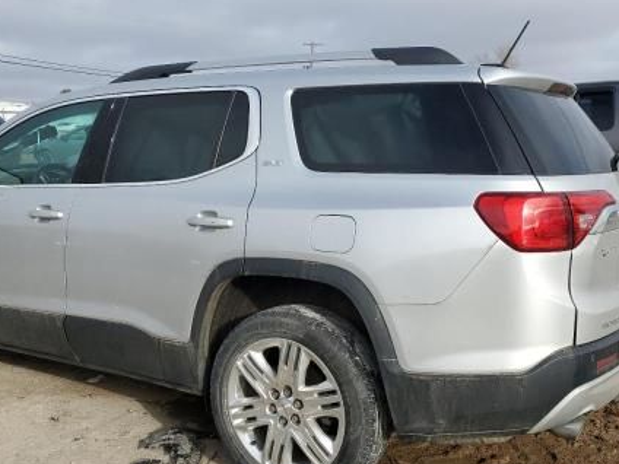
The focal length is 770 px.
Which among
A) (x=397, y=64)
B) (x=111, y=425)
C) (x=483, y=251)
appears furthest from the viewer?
(x=111, y=425)

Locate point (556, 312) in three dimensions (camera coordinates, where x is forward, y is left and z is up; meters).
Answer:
(2.81, -0.89, -0.29)

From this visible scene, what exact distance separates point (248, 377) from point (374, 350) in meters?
0.59

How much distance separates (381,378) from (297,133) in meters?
1.11

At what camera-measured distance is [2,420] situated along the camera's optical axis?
160 inches

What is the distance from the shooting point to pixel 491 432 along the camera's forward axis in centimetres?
293

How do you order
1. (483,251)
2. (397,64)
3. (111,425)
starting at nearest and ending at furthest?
(483,251) → (397,64) → (111,425)

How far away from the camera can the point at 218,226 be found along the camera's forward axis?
334 cm

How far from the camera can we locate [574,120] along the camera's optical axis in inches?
137

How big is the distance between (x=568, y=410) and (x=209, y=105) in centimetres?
207

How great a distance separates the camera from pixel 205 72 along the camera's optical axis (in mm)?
3856

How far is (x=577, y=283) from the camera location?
288cm

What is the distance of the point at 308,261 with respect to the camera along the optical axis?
10.1ft

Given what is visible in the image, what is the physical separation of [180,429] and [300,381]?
1097mm

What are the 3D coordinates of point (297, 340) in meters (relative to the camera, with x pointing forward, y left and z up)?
(3.13, 0.05, -0.45)

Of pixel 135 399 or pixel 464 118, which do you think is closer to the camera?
pixel 464 118

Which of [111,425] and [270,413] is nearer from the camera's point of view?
[270,413]

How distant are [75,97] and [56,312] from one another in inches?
46.8

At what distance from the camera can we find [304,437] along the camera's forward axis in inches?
124

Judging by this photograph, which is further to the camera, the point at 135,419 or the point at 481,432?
the point at 135,419

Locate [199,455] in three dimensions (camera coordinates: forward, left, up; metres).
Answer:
(3.64, 0.53, -1.08)

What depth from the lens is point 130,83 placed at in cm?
404

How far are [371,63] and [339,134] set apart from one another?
397 mm
